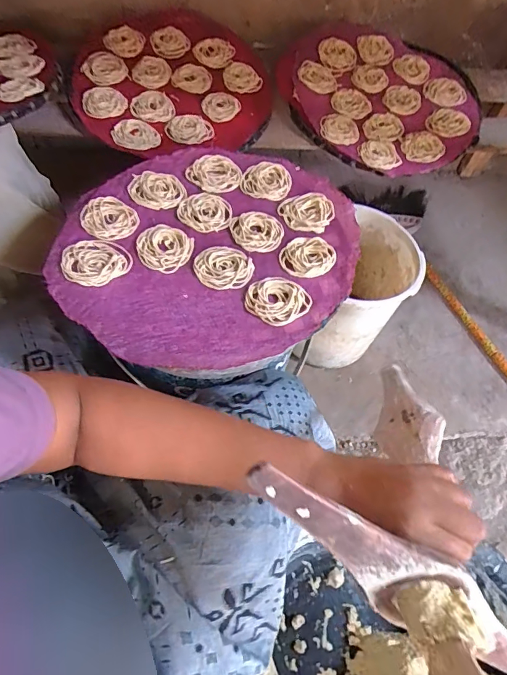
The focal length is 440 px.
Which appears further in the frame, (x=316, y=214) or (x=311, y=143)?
(x=311, y=143)

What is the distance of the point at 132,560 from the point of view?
1.386ft

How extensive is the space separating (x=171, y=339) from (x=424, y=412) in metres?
0.28

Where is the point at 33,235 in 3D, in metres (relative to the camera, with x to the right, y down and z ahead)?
(-0.324, -0.150, 0.645)

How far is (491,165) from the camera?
136.3 cm

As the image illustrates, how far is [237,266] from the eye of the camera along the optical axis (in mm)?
535

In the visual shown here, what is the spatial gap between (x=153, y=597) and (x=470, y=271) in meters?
1.04

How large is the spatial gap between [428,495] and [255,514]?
20.0 cm

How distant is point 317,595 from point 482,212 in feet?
3.77

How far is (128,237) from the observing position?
1.775 feet

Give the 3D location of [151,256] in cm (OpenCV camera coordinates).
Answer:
(-12.3, -9.7, 52.7)

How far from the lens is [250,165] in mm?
640

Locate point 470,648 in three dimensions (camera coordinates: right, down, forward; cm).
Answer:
(13.3, 19.1, 26.9)

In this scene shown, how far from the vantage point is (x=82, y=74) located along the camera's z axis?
75.8 cm

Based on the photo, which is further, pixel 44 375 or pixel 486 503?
pixel 486 503

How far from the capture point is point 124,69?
0.75 m

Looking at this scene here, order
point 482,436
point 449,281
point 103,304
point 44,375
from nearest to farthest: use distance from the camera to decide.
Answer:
1. point 44,375
2. point 103,304
3. point 482,436
4. point 449,281

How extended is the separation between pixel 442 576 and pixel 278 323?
0.929 ft

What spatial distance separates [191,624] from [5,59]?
2.685ft

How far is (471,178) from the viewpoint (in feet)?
4.45

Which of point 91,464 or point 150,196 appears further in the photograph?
point 150,196

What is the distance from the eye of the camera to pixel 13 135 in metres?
0.67

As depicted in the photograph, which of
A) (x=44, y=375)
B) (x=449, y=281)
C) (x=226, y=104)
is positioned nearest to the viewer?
(x=44, y=375)
